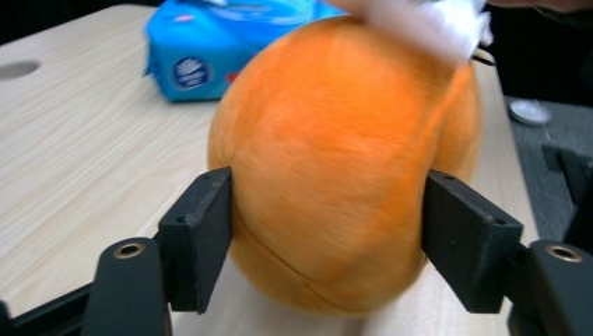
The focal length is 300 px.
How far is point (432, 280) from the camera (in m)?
0.16
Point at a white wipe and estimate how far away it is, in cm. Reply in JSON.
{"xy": [432, 24], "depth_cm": 10.2}
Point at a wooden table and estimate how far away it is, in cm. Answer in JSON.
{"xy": [77, 161], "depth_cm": 22.8}
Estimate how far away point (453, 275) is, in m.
0.08
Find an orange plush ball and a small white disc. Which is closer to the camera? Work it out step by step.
Orange plush ball: pixel (343, 161), depth ≈ 8.2 cm
Small white disc: pixel (529, 109), depth ≈ 130.1 cm
Comparison: 8.2 < 130.1
Answer: orange plush ball
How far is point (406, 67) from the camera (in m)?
0.09
